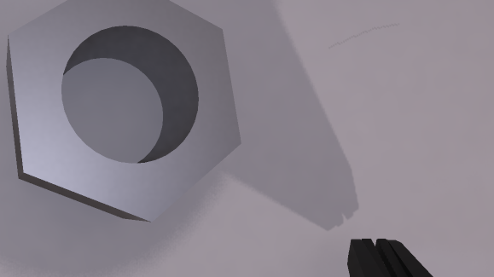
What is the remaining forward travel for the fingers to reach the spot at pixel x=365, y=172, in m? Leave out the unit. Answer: 0.015
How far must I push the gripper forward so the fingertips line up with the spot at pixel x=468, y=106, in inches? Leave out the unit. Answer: 1.4
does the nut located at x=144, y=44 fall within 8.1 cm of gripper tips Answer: yes
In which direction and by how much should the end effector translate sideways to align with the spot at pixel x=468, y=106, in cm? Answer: right: 3.4
